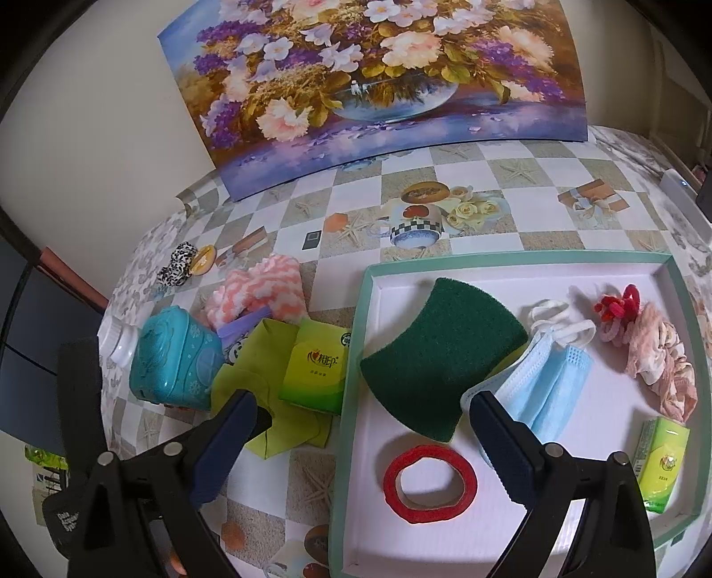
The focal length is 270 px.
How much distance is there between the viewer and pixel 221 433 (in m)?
0.08

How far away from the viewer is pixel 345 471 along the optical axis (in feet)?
0.51

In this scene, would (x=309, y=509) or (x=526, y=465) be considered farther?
(x=309, y=509)

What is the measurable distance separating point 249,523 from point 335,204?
0.35m

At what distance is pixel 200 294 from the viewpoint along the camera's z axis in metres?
0.33

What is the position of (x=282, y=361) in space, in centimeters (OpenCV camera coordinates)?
(-5.8, 3.6, 19.7)

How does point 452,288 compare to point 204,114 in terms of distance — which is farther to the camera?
point 204,114

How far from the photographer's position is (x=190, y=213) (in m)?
0.49

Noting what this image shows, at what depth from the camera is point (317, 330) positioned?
196 mm

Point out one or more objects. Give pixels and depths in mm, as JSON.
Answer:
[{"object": "tray", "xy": [356, 347], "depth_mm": 185}]

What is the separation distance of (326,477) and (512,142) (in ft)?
1.40

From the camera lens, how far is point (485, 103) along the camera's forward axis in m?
0.25

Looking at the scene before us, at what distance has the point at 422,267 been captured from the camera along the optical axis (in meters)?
0.20

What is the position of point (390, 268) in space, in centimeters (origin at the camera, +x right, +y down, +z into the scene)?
(2.3, -3.4, 20.7)

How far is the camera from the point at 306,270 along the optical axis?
0.27 meters

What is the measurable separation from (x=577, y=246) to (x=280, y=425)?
297 mm

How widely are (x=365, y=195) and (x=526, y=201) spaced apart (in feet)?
0.59

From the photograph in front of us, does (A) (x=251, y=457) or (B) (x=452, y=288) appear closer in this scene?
(B) (x=452, y=288)
